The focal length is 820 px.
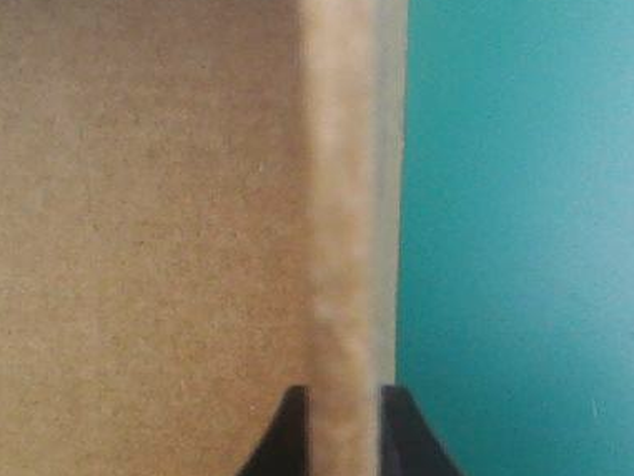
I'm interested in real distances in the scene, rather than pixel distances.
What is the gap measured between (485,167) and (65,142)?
285 millimetres

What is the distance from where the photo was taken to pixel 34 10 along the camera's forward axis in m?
0.153

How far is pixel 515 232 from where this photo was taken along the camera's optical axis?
1.293 feet

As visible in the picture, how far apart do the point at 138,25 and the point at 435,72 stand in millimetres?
303

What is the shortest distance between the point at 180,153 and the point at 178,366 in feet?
0.138

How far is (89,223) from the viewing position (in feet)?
0.524

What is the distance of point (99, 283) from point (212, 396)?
31 mm

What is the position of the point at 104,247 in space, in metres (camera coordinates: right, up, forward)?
(-0.041, -0.002, 0.160)

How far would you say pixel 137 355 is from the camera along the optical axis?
164 mm

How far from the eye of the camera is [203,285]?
0.527 feet

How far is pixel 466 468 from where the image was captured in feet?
1.226

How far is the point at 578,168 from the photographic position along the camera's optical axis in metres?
0.390

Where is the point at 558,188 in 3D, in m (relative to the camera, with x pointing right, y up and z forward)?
(0.116, 0.024, 0.392)

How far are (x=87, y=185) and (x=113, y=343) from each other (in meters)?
0.032

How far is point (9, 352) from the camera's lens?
167mm

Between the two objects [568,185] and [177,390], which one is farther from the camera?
[568,185]

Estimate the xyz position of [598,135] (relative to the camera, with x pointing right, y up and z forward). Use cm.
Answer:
(13.5, 4.9, 39.1)

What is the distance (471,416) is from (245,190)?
25.5 cm

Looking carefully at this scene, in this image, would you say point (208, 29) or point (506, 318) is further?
point (506, 318)

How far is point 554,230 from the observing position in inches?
15.23

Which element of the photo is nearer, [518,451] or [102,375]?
[102,375]
